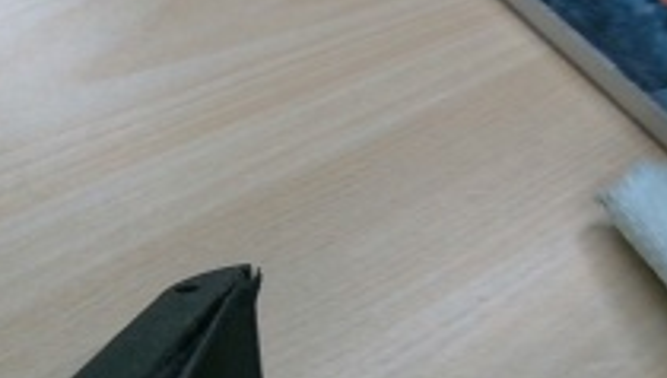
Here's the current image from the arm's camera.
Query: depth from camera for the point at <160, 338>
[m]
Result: 0.076 m
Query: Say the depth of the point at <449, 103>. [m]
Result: 0.173 m
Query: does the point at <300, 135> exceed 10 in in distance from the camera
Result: no
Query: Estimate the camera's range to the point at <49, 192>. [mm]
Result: 158 mm
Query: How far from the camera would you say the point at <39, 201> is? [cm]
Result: 15.6 cm
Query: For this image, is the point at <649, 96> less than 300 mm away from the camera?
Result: yes
